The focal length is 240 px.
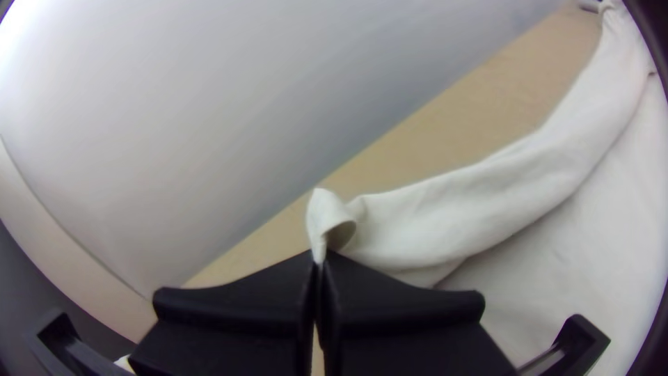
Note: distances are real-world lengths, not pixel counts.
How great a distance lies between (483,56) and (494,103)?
0.961 ft

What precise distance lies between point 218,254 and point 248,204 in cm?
14.6

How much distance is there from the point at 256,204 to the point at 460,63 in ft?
1.536

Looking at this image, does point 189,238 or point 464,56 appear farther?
point 189,238

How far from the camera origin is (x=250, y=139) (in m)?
0.366

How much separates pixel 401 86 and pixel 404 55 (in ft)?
0.183

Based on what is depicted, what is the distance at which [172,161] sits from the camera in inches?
14.19

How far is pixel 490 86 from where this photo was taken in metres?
0.195

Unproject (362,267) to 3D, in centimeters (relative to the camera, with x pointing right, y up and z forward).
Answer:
(1.5, -2.4, 7.4)

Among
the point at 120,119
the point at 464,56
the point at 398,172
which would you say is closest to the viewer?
the point at 398,172

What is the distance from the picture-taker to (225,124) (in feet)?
1.141

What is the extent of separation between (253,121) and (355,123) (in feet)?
0.536

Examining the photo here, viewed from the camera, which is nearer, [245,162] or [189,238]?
[245,162]

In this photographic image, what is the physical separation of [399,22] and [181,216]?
525 millimetres

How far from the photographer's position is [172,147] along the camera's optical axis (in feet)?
1.142

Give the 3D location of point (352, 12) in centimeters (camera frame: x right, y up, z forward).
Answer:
(5.4, 27.6, 28.9)

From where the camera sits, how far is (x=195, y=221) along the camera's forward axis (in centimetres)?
42.4

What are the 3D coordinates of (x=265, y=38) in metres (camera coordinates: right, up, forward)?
(-0.076, 0.225, 0.294)

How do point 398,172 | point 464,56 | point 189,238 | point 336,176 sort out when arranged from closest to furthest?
point 398,172 → point 336,176 → point 464,56 → point 189,238

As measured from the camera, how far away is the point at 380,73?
1.126 ft

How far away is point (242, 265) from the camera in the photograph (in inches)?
10.28

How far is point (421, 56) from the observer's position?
33.5 cm

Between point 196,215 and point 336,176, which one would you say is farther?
point 196,215
